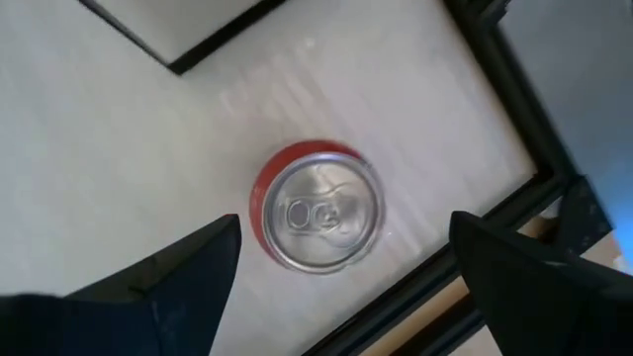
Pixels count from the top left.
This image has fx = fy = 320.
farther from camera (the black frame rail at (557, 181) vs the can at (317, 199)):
The black frame rail
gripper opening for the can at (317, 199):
6.1 cm
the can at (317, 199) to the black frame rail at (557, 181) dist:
26.5 cm
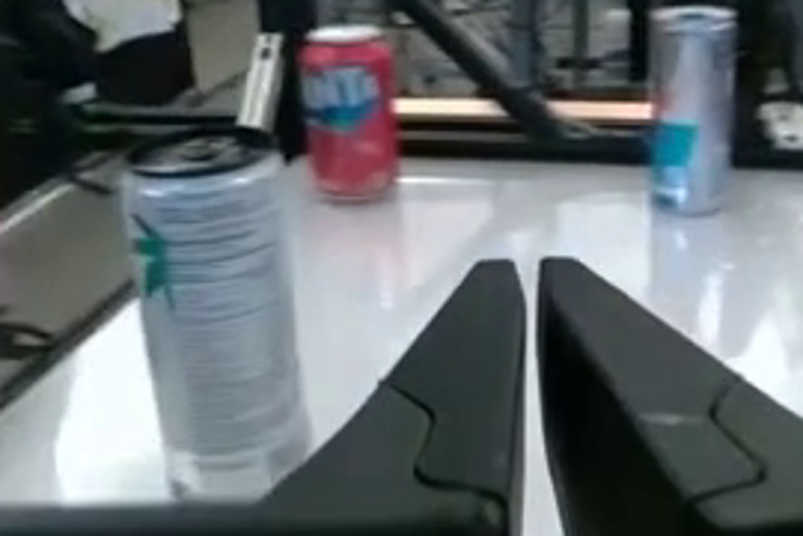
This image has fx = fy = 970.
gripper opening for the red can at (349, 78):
6.0 cm
